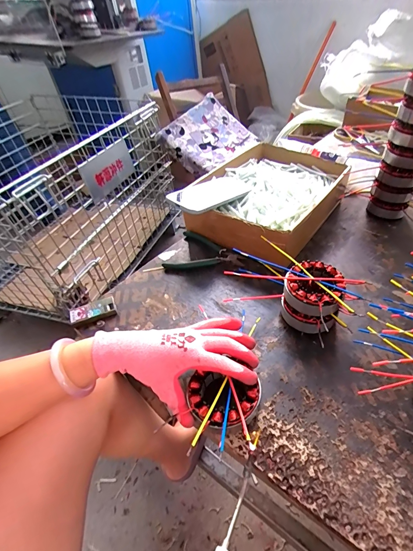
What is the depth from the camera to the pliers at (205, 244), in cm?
56.9
